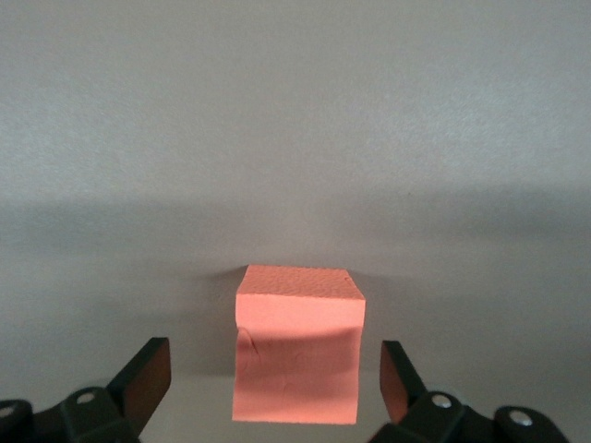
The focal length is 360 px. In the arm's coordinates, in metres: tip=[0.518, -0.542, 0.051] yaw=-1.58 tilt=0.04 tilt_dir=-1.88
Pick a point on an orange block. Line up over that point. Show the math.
Orange block: at (300, 316)
Spot straight below the gripper: (275, 360)
Gap right in the picture ≈ 0.011 m
Gap up in the picture ≈ 0.022 m
Picture right, in the arm's axes = (cos(yaw), sin(yaw)) = (cos(-1.58), sin(-1.58)) = (-0.009, -1.000)
Picture up, in the arm's axes = (-sin(yaw), cos(yaw)) = (1.000, -0.009)
Move = gap right × picture right + gap up × picture up = 0.011 × (-0.009, -1.000) + 0.022 × (1.000, -0.009) = (0.022, -0.011) m
Goal = tip + move = (0.518, -0.542) + (0.022, -0.011) = (0.540, -0.553) m
Distance to move = √(0.022² + (-0.011)²) = 0.025 m
Lined up already (within 0.02 m)? 0.025 ≥ 0.02, so no
